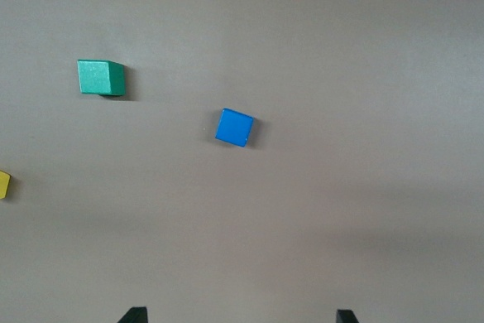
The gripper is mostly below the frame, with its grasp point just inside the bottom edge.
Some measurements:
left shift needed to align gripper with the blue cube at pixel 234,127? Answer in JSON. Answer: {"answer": true}
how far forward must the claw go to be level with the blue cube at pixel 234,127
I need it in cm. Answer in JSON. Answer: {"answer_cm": 36.4}
